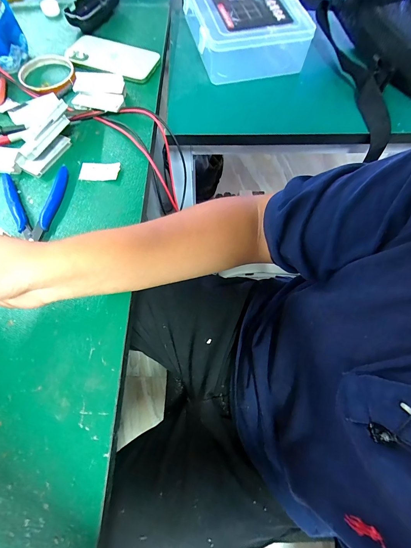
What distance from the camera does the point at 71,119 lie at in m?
0.385

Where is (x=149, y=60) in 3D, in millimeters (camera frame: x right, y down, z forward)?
(-90, -346, 430)

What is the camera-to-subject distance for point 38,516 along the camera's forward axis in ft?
0.683

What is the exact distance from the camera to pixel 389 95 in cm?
41.7

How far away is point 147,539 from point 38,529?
0.780ft

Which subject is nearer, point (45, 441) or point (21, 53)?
point (45, 441)

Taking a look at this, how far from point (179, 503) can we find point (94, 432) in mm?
242

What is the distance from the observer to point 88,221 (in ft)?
1.056

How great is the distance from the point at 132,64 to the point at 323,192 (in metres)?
0.397

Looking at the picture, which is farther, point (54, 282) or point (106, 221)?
point (106, 221)

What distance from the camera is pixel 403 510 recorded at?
0.172m

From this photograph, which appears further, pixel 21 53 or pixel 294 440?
pixel 21 53

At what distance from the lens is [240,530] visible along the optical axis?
1.190 ft

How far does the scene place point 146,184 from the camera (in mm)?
343

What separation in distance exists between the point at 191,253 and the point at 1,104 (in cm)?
39.7

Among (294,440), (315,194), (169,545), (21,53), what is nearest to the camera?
(315,194)

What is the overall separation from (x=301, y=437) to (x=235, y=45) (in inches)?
21.69

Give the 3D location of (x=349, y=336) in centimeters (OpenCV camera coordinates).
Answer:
(13.3, 5.9, 23.6)

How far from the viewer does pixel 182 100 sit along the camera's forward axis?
17.74 inches

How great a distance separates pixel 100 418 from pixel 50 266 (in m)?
0.145

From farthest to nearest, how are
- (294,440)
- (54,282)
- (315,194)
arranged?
(294,440)
(315,194)
(54,282)

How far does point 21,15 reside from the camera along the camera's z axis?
49.8cm

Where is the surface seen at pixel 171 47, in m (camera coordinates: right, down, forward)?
(-0.061, -0.411, 0.483)
